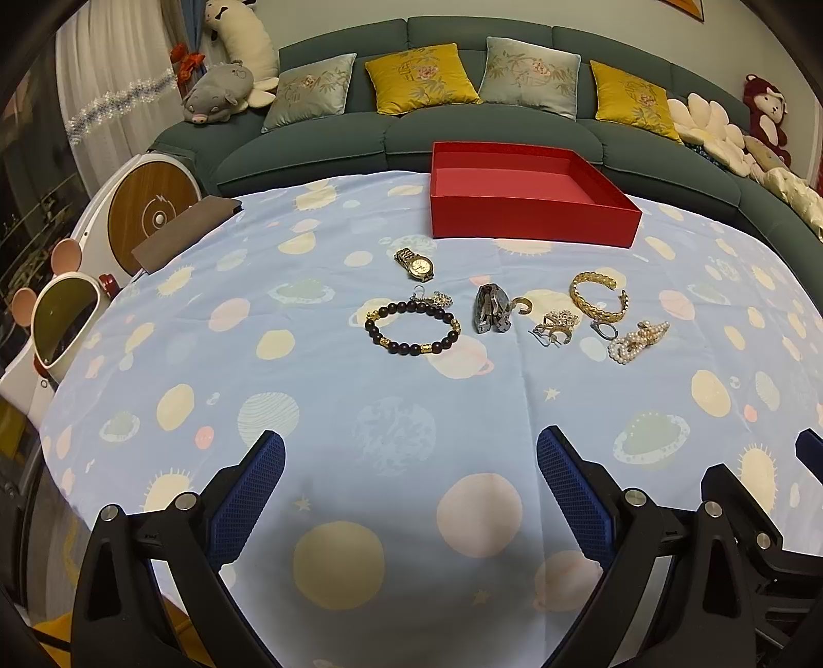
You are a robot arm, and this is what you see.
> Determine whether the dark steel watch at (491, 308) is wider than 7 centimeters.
Nope.
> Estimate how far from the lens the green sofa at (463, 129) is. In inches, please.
32.0 inches.
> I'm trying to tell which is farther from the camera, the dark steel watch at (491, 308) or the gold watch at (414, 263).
The gold watch.
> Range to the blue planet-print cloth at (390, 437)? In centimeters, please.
18.8 centimeters.
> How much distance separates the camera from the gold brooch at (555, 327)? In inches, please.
9.1 inches.
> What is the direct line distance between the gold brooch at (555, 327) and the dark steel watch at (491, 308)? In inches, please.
2.1 inches.
